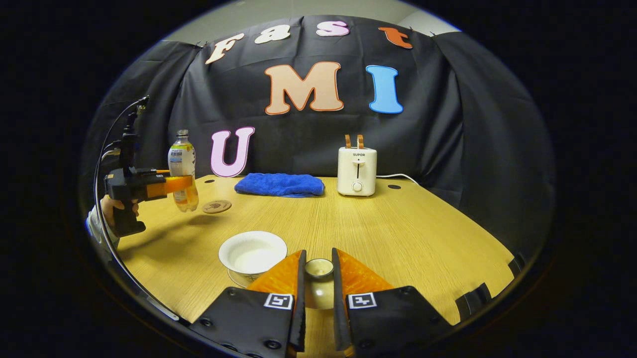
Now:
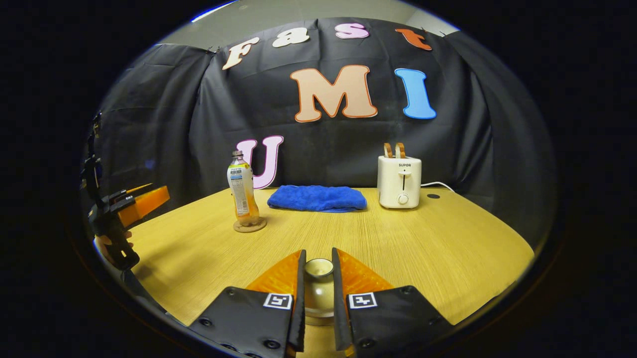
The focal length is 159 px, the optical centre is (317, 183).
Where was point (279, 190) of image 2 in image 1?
[247, 177]
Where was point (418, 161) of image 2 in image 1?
[373, 151]
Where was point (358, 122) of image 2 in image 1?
[325, 115]
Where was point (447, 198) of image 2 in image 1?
[408, 189]
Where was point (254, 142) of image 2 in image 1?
[227, 133]
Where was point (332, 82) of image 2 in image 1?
[303, 78]
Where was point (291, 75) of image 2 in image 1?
[266, 71]
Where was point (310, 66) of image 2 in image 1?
[284, 62]
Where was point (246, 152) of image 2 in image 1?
[218, 142]
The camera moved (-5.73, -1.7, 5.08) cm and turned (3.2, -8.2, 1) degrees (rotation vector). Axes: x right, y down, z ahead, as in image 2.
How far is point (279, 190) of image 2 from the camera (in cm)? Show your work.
Same point in image 1: (247, 177)
Lens distortion: small
With the camera's turn undone = (247, 177) rotated by (-3.2, 8.2, -1) degrees = (273, 187)
Parallax in x = 273 - 279 = -6 px, too small to triangulate
Estimated depth ~ 60.2 cm
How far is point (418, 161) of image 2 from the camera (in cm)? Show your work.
Same point in image 1: (373, 151)
Lens distortion: too large to triangulate
Estimated depth ~ 41.3 cm
